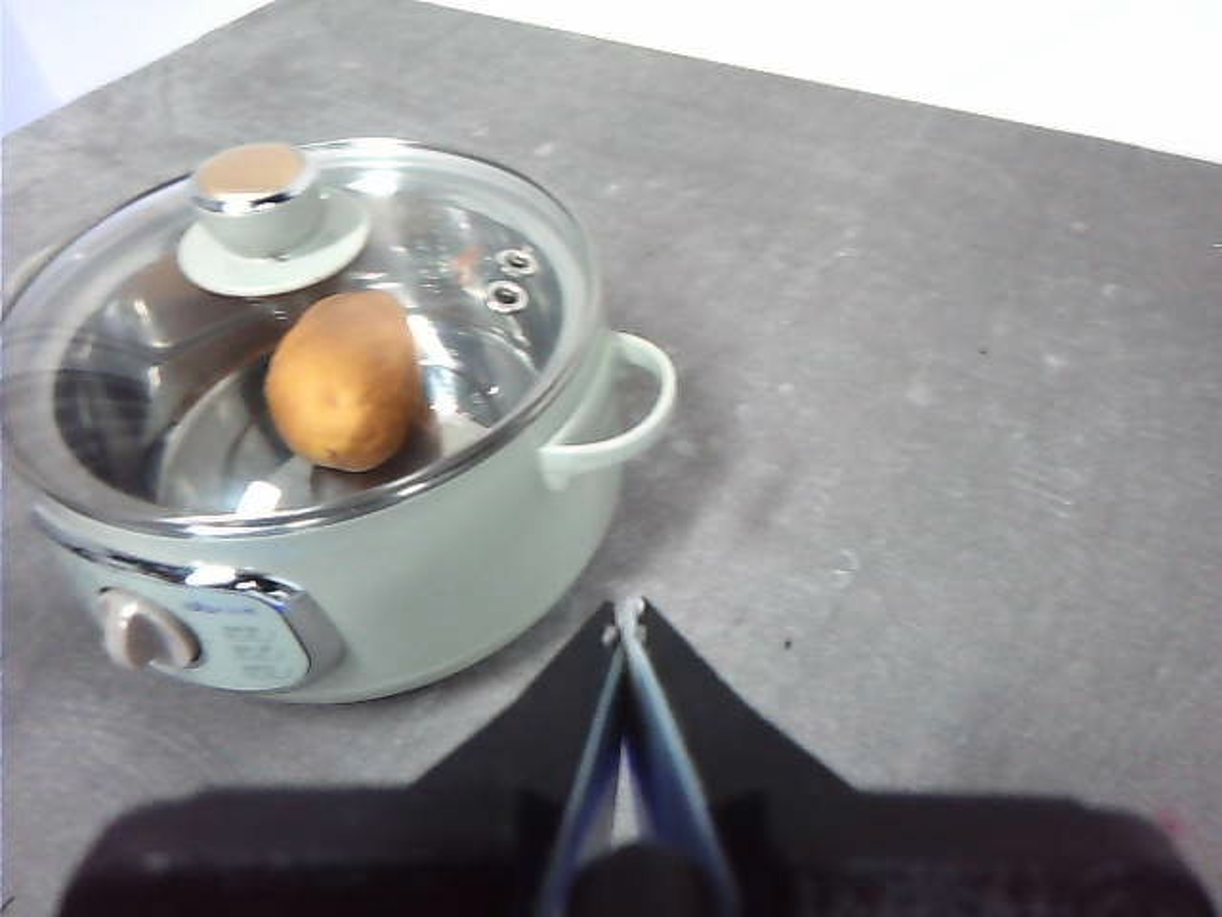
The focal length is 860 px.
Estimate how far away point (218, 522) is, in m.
0.275
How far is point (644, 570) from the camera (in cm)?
41.9
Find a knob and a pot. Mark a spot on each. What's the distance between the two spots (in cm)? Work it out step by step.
Knob: at (142, 635), depth ≈ 30.0 cm
Pot: at (231, 564), depth ≈ 28.1 cm
Offset across the image ≈ 4.8 cm
Depth offset = 30.0 - 28.1 = 1.9 cm
Straight-line distance = √(offset across the image² + depth offset²) = √(4.8² + 1.9²) = 5.2 cm
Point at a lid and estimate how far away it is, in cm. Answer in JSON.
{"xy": [138, 421], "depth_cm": 40.1}
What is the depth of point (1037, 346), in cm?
51.2
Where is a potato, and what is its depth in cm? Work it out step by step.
Pixel: (346, 390)
Opposite edges: (324, 299), (361, 471)
Size in the image = √((361 - 324)² + (471 - 299)²) = 176 px
Physical size ≈ 8.1 cm
Depth = focal length · physical size / size in the image = 860 · 8.1 / 176 = 39.6 cm
